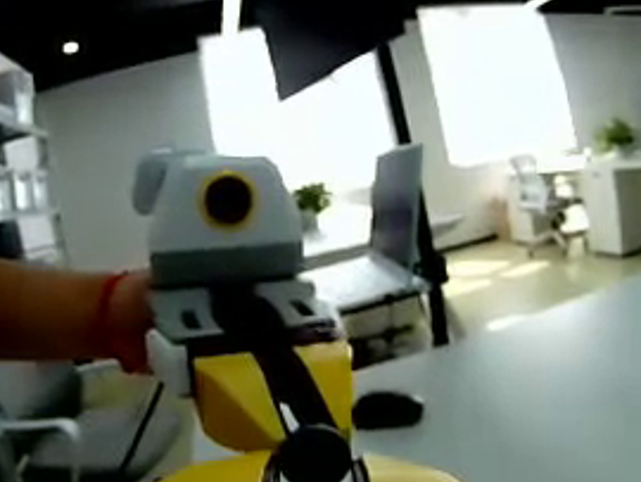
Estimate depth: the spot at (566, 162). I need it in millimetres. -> 4299 millimetres
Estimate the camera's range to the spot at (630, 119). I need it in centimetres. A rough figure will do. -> 511 centimetres
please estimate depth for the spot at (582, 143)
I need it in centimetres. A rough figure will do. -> 504 centimetres
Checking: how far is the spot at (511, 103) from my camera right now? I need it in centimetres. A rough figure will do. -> 496 centimetres
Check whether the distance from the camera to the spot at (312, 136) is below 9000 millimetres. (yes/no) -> yes
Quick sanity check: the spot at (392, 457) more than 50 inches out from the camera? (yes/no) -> no
